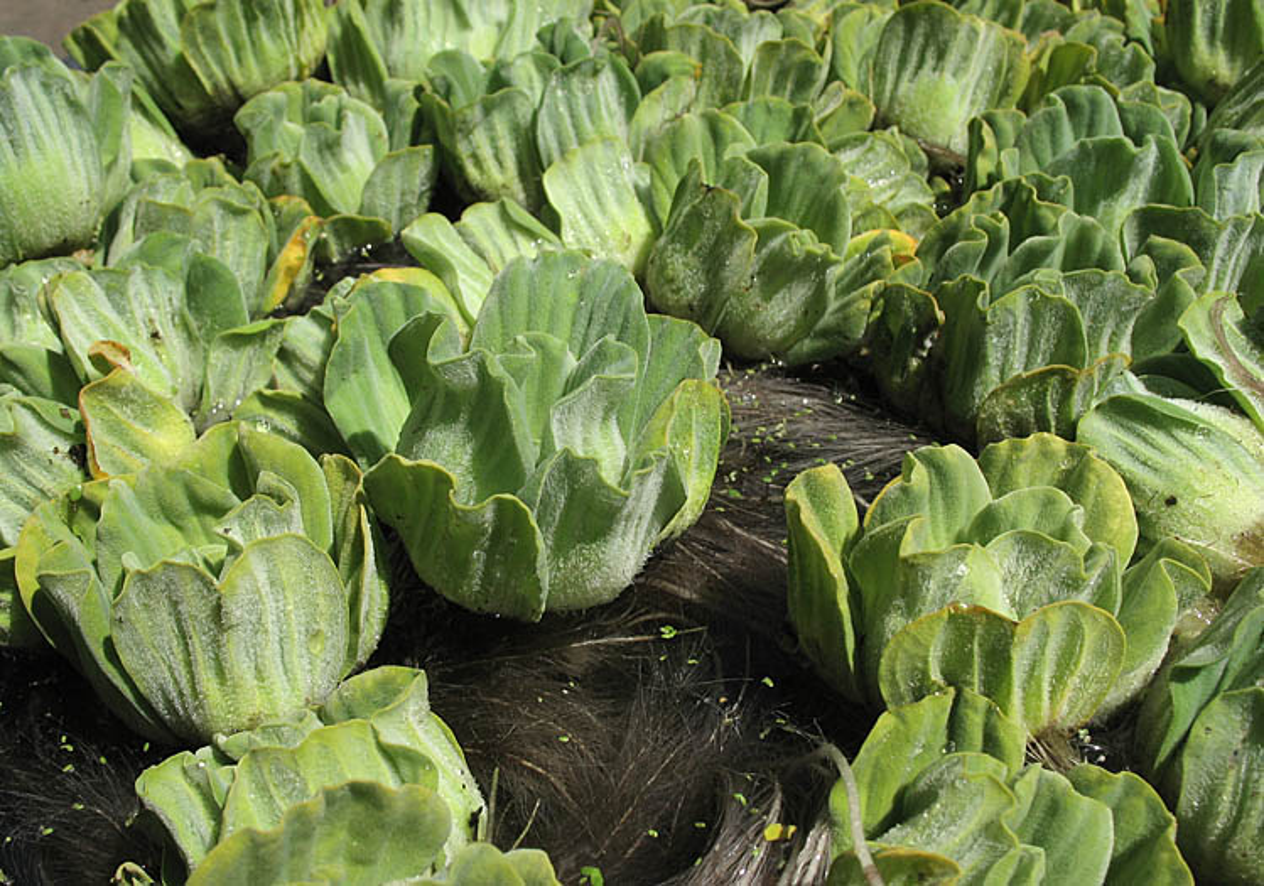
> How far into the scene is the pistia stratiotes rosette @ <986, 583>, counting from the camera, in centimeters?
approximately 53.4 cm
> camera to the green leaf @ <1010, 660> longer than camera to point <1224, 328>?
nope
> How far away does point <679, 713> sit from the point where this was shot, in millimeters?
approximately 579 mm
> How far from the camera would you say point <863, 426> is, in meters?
approximately 0.698 m
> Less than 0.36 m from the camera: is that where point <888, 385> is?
nope
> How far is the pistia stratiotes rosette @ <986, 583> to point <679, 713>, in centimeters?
approximately 10.8 cm
